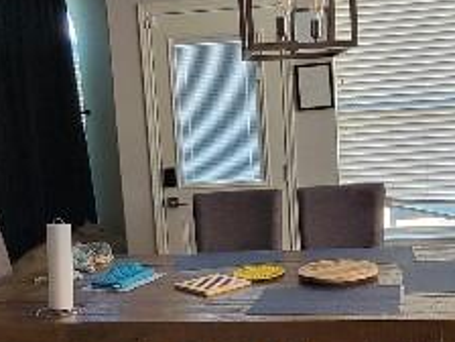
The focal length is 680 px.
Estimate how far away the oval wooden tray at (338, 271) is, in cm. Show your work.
Endpoints: (297, 272), (378, 272)
True size ≈ 26.9 cm
Apparent size = 378 − 297 = 81 px
Depth = focal length × true size / apparent size = 680 × 26.9 / 81 = 225.8 cm
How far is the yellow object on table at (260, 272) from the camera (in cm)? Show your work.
Endpoints: (235, 272), (284, 272)
True size ≈ 17.5 cm
Apparent size = 284 − 235 = 49 px
Depth = focal length × true size / apparent size = 680 × 17.5 / 49 = 242.9 cm
